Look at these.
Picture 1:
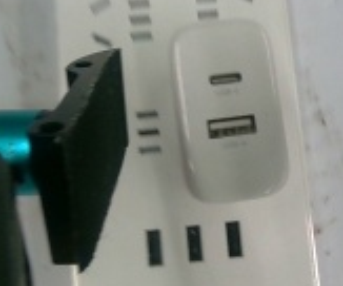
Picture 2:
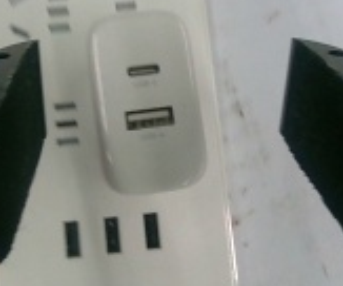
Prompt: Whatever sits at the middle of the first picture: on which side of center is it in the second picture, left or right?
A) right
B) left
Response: B)

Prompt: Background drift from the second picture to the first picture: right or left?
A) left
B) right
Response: B)

